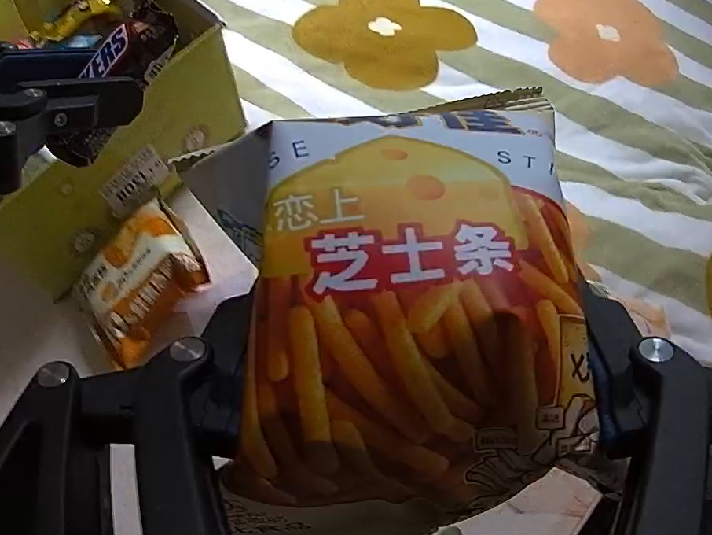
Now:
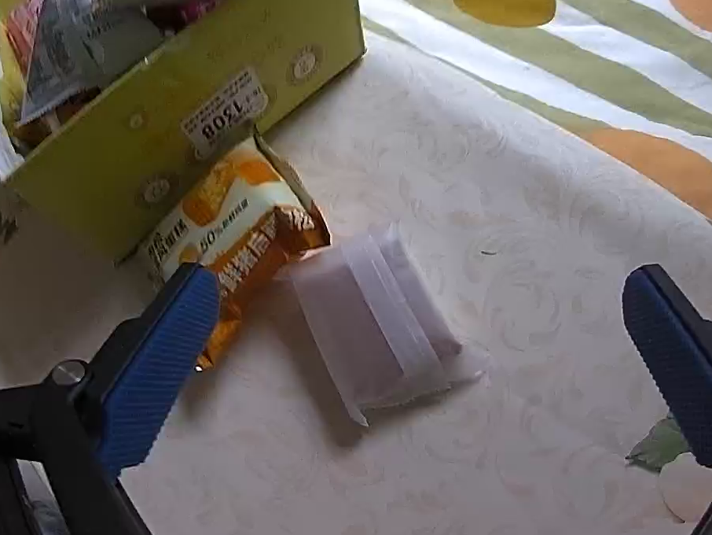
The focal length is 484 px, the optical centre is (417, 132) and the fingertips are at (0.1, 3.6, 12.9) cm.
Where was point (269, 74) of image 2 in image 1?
[166, 149]
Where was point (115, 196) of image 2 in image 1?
[53, 246]
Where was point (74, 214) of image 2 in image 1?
[22, 259]
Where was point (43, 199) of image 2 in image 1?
out of view
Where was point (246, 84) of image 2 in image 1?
[148, 158]
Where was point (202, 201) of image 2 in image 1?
[118, 249]
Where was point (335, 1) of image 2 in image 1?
[217, 91]
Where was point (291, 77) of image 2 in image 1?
[185, 151]
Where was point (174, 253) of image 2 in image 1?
[98, 290]
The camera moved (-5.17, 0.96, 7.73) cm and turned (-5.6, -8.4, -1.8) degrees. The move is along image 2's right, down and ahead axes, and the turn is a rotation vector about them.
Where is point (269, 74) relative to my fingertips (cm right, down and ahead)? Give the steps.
Match in image 1: (166, 149)
Lens distortion: too large to triangulate
Depth ≈ 28.7 cm
Right of the camera ≈ -9.1 cm
Down from the camera ≈ -3.6 cm
From the fingertips = (right, down, depth) - fingertips = (-9.1, -3.6, 28.7) - (0.1, 3.6, 12.9) = (-9.2, -7.2, 15.8) cm
Is that point where the fingertips would close? no
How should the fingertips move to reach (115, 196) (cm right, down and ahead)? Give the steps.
Match in image 1: (53, 246)
Lens distortion: too large to triangulate
Depth ≈ 23.8 cm
Right of the camera ≈ -17.4 cm
Down from the camera ≈ 3.7 cm
From the fingertips = (right, down, depth) - fingertips = (-17.4, 3.7, 23.8) - (0.1, 3.6, 12.9) = (-17.5, 0.1, 10.9) cm
Is that point where the fingertips would close? no
